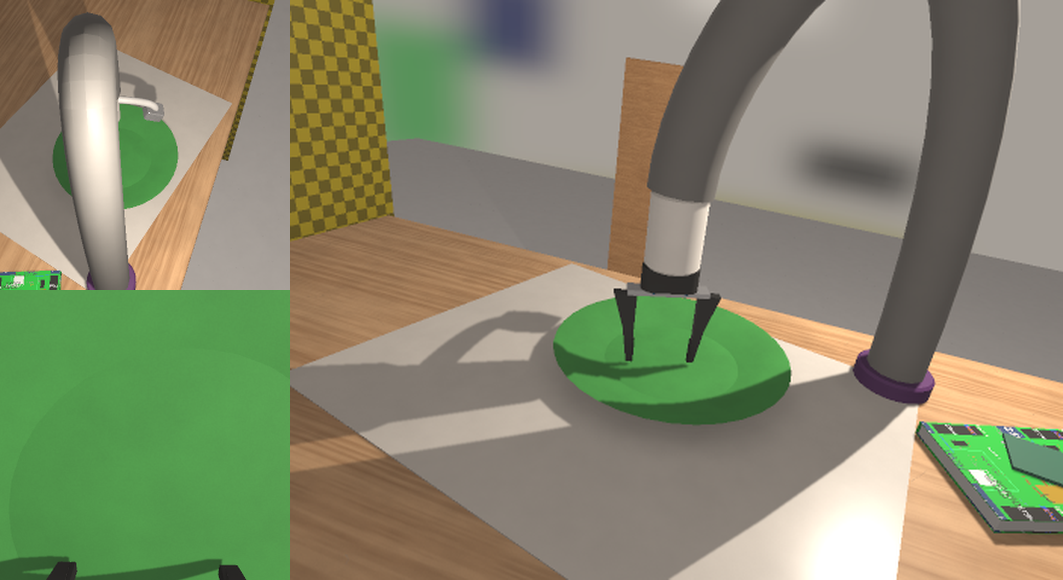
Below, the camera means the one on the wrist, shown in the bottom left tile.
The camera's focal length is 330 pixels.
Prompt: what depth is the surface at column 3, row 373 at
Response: 0.106 metres.

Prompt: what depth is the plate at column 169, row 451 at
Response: 0.120 metres.

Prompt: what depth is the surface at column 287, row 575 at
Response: 0.136 metres.

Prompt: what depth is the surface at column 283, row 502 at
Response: 0.126 metres.

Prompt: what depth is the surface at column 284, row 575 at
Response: 0.136 metres.

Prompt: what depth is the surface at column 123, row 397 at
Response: 0.115 metres.

